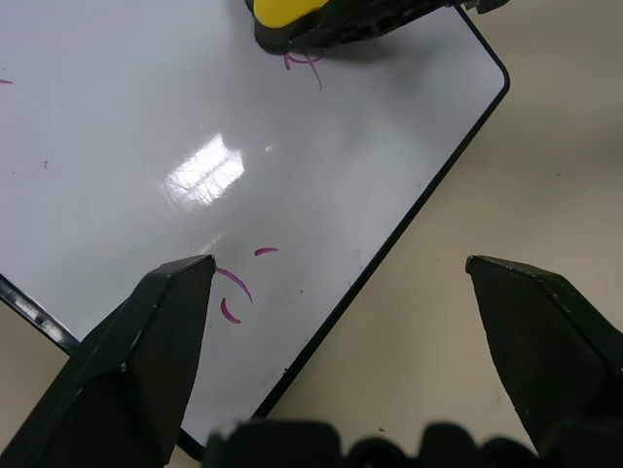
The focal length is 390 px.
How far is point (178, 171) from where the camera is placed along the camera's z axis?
0.449ft

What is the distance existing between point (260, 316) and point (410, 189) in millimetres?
91

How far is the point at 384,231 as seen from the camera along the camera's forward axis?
16.6cm

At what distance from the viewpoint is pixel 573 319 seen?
0.067 meters

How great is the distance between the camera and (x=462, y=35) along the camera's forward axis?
22.2cm

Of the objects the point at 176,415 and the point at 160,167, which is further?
the point at 160,167

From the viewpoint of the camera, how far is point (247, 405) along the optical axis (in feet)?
0.406

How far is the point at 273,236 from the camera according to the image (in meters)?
0.146

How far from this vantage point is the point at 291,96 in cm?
16.5

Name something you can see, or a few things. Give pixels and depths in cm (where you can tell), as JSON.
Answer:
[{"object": "eraser", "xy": [283, 13]}, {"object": "purple scribble", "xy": [310, 63], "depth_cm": 17.3}]

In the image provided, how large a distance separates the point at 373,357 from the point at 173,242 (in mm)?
81

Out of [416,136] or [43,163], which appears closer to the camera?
[43,163]

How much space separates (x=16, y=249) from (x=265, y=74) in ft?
0.363

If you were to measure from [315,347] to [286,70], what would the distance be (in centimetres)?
11.7

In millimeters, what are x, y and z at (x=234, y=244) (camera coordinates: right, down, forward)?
(-28, 3, 139)

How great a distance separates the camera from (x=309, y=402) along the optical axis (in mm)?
130

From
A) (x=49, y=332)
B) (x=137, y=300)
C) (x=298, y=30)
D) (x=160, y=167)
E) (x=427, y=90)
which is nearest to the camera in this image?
(x=137, y=300)

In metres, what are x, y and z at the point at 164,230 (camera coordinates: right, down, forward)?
(-0.050, -0.002, 0.130)
